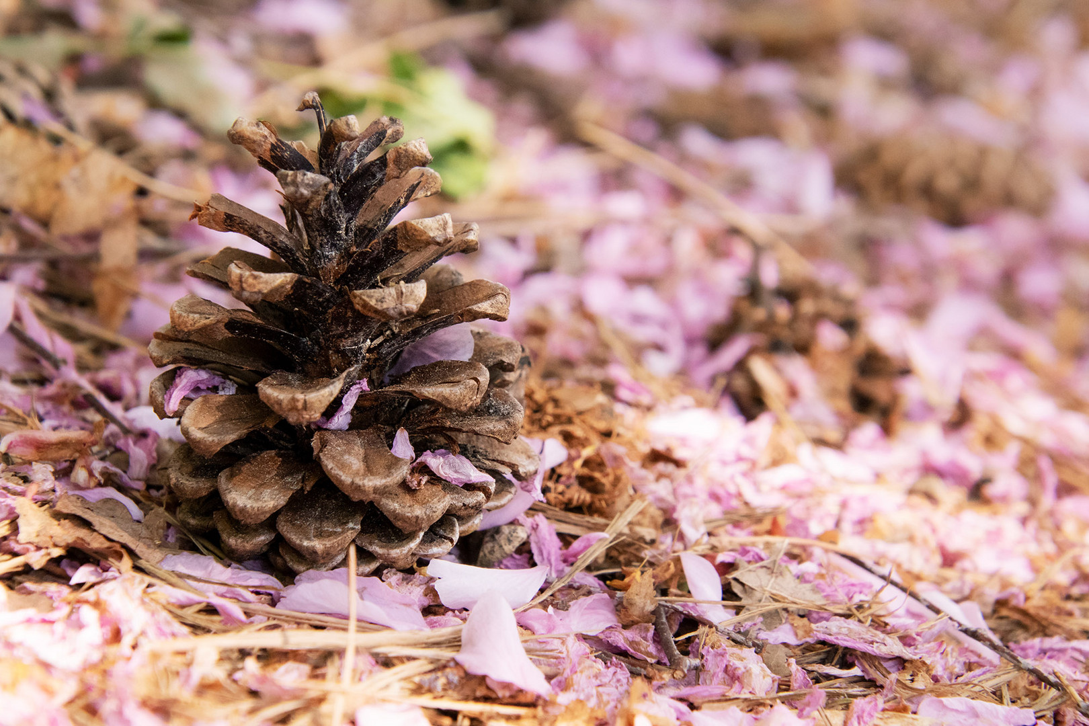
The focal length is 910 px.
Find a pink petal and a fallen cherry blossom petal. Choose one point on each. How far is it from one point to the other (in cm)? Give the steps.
Pink petal: at (366, 599), depth ≈ 12.2 cm
Fallen cherry blossom petal: at (221, 575), depth ≈ 12.2 cm
Gap in the image plane ≈ 2.0 cm
Depth gap = 12.2 - 12.2 = 0.0 cm
Total distance = sqrt(gap in the image plane^2 + depth gap^2) = sqrt(2.0^2 + 0.0^2) = 2.0 cm
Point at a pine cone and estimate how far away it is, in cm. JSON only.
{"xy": [340, 367], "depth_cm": 12.2}
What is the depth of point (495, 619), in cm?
11.8
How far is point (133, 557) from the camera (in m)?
0.122
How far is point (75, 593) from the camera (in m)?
0.117
